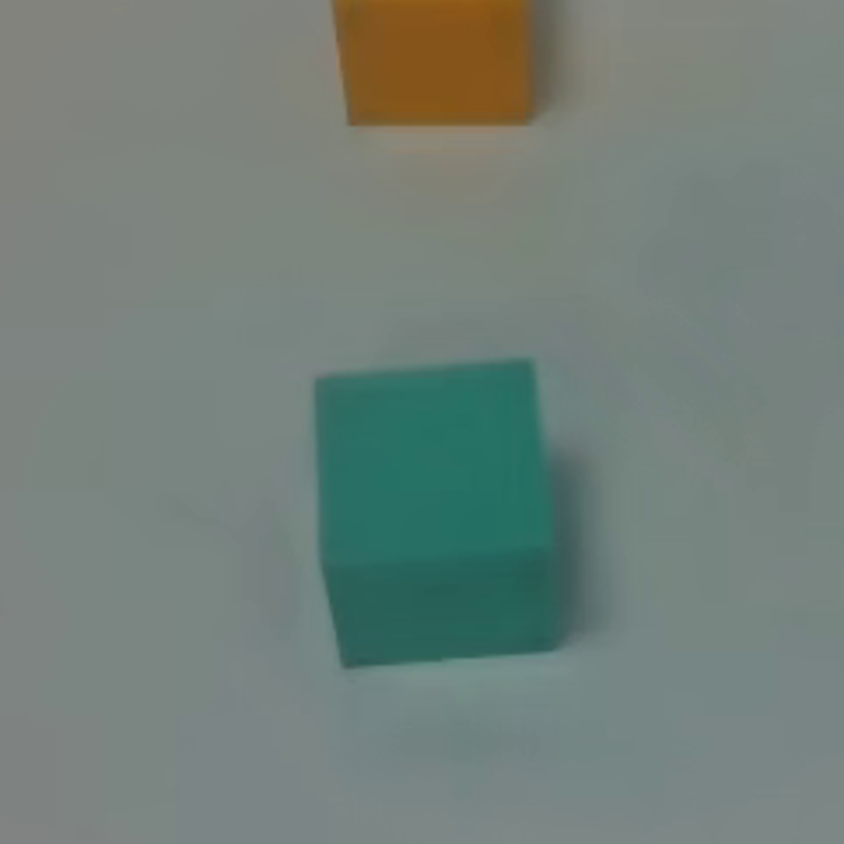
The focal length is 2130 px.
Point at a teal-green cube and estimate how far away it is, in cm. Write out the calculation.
Pixel: (439, 523)
Edges: (426, 368), (450, 657)
Span in the image = sqrt((450 - 426)^2 + (657 - 368)^2) = 290 px
Real span ≈ 5.4 cm
Distance from the camera = focal length * real span / span in the image = 2130 * 5.4 / 290 = 39.7 cm
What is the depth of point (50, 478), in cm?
42.1
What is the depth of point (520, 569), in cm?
37.3
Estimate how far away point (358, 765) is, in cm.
38.6
